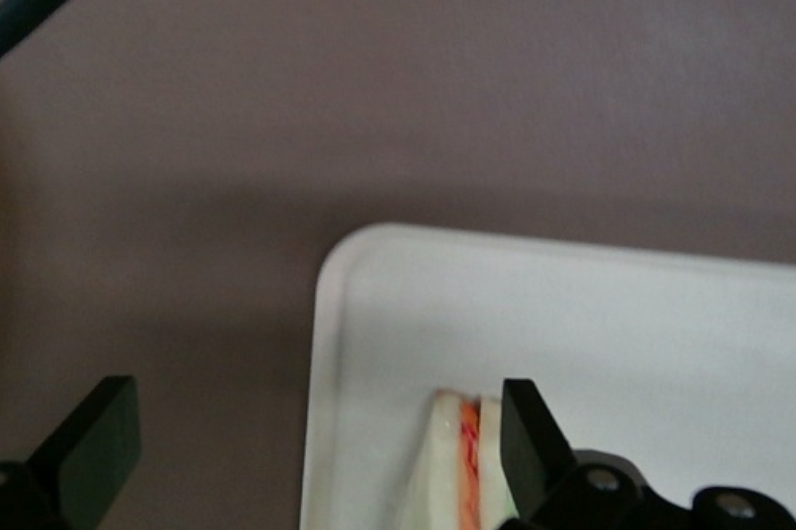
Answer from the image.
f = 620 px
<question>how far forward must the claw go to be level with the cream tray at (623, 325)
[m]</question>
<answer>It's 0.098 meters.</answer>
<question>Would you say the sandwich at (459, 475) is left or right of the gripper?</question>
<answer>Confirmed: right.</answer>
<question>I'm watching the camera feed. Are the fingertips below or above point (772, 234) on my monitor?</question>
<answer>In the 2D image, the fingertips are below point (772, 234).</answer>
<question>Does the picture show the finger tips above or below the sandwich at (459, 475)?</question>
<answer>In the picture, the finger tips are above the sandwich at (459, 475).</answer>
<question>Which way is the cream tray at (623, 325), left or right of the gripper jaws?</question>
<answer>Right for the cream tray at (623, 325).</answer>
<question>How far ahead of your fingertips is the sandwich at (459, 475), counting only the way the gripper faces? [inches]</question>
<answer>About 3.7 inches along the axis.</answer>
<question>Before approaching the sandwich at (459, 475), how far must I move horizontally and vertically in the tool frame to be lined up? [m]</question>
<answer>The in-plane displacement from the gripper axis to the sandwich at (459, 475) amounts to 0.052 meters right and 0.091 meters down.</answer>
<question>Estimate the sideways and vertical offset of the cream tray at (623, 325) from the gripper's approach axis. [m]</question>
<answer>It's 0.121 meters right and 0.023 meters down in the gripper's frame.</answer>
